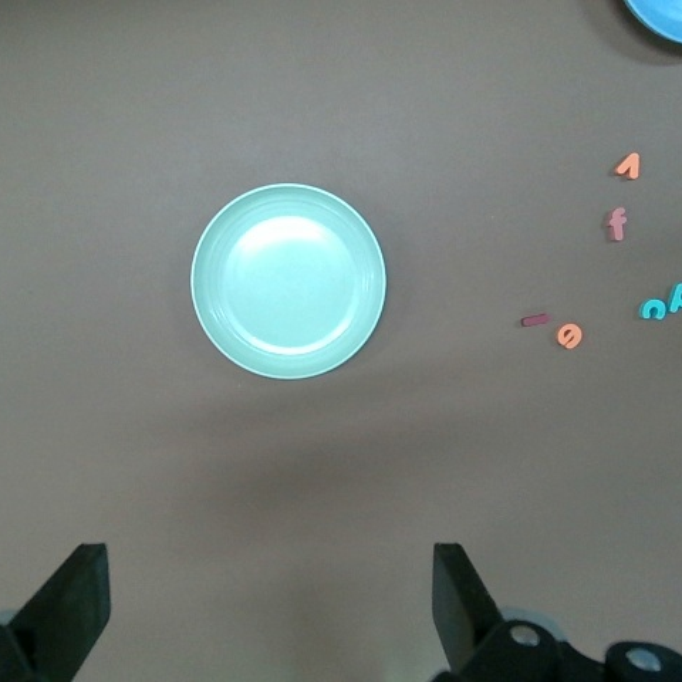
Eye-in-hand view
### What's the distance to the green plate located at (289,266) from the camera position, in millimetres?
About 575 millimetres

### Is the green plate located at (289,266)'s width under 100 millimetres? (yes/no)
No

